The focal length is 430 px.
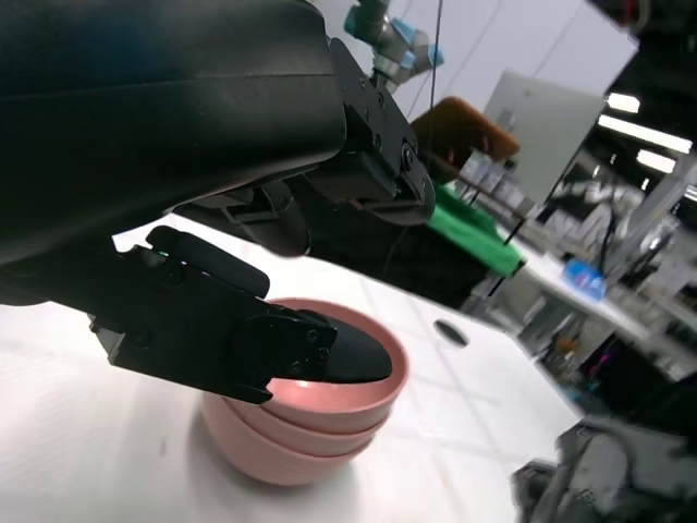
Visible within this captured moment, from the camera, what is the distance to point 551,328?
1588 mm

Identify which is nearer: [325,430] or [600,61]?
[325,430]

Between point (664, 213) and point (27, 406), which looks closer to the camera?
point (27, 406)

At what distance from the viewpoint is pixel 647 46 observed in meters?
3.200

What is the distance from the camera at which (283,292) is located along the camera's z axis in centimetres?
49.6

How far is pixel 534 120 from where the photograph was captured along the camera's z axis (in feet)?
5.113

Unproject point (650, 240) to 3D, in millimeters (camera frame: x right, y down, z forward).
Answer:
(1973, -141, 2850)

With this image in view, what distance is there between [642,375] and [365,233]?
2035 mm

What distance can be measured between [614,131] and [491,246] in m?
3.541

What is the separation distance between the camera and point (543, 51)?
2.288m

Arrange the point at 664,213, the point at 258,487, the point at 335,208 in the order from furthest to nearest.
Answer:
1. the point at 664,213
2. the point at 335,208
3. the point at 258,487

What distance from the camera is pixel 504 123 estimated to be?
5.405 ft

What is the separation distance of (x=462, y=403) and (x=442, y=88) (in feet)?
6.891

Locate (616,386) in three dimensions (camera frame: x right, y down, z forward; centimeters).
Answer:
(141.1, 67.2, 230.1)

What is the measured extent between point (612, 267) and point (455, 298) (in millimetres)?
2265

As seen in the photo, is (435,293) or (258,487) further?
(435,293)

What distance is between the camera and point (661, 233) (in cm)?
292.2

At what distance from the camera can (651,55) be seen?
320.9cm

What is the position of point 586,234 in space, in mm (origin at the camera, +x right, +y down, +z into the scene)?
(1744, -200, 3229)

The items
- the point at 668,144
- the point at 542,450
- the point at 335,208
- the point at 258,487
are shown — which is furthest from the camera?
the point at 668,144

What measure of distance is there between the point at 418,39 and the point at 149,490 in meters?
1.530

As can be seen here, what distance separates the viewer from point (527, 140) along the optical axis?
1.573m

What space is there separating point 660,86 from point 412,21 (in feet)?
8.109
